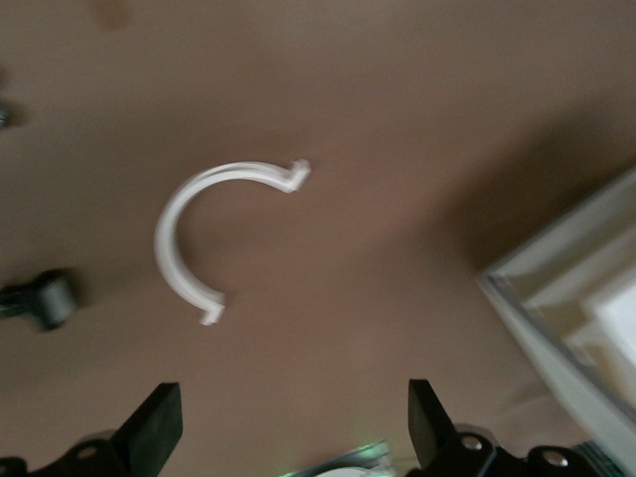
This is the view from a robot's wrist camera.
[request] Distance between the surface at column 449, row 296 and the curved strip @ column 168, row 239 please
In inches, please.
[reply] 13.6 inches
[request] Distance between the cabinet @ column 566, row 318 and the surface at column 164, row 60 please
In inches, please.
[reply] 17.9 inches
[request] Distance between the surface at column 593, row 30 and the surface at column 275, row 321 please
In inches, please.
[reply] 17.7 inches
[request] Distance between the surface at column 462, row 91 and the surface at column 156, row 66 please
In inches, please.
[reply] 11.0 inches
